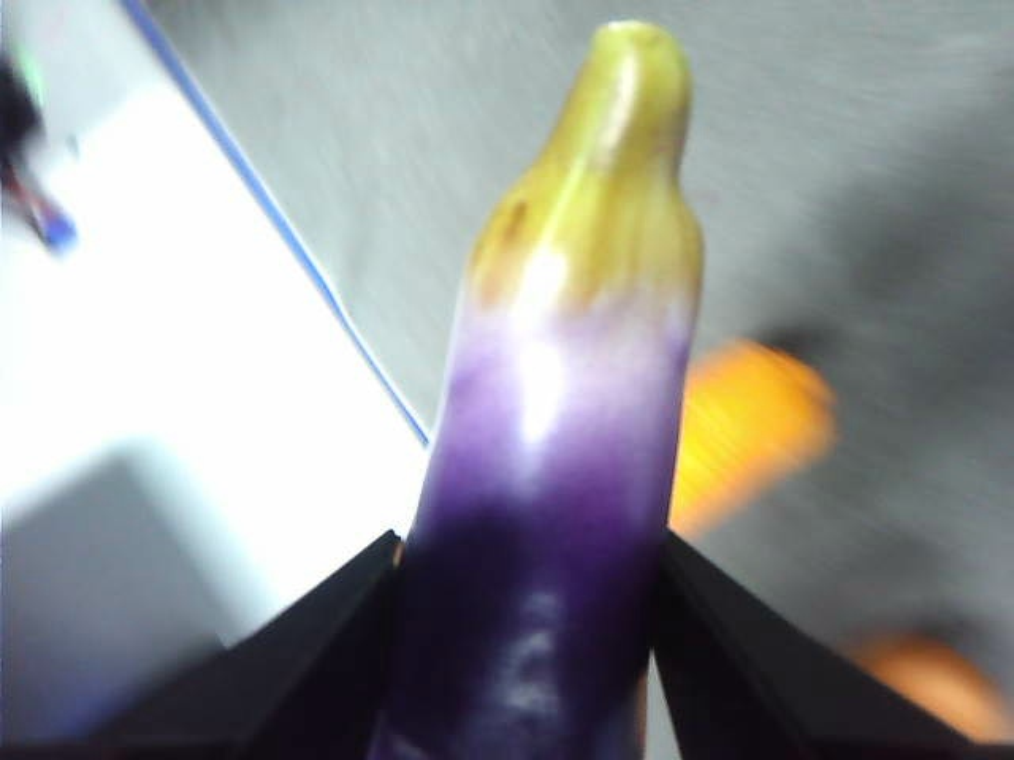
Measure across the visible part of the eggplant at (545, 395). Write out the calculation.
Physical size ≈ 3.4 cm
Opposite edges: (448, 383), (679, 412)
Size in pixels = √((679 - 448)² + (412 - 383)²) = 233 px
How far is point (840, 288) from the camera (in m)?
0.265
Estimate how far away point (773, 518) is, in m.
0.279
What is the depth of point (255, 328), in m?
0.306
